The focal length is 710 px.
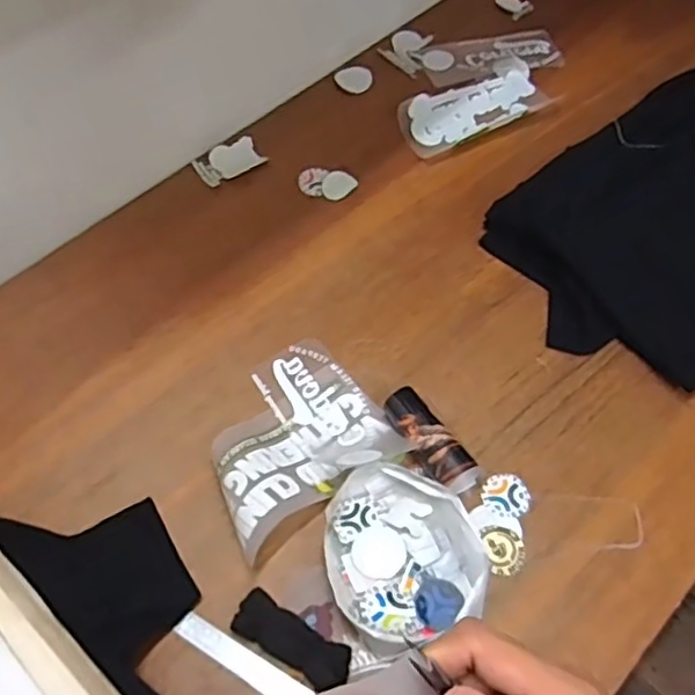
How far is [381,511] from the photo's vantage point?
79.7 centimetres

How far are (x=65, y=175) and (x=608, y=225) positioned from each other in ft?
2.537

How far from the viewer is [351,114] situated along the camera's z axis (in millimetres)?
1189

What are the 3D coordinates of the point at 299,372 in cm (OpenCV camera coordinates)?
(-6.2, 3.3, 90.9)

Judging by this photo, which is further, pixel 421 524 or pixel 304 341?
pixel 304 341

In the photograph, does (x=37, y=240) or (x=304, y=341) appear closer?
(x=304, y=341)

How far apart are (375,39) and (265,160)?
13.13 inches

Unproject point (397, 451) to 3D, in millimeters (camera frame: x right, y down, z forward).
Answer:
(61, 125, 845)

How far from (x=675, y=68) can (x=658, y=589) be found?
900mm

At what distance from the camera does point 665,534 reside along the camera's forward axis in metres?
0.801

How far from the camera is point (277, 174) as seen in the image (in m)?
1.113

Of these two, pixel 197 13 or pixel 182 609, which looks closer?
pixel 182 609

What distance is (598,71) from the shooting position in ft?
4.038

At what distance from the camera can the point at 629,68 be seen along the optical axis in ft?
4.008

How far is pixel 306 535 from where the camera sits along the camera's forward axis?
0.794 metres

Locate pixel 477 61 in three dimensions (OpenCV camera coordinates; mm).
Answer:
(228, -498, 1263)

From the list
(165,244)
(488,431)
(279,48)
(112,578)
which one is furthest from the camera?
(279,48)

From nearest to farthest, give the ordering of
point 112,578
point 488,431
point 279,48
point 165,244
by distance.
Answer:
point 112,578 → point 488,431 → point 165,244 → point 279,48

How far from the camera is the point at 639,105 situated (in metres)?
1.147

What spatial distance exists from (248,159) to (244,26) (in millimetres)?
201

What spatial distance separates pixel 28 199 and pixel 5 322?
18.4 cm

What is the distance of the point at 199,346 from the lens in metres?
0.932

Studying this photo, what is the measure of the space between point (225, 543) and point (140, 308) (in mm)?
358
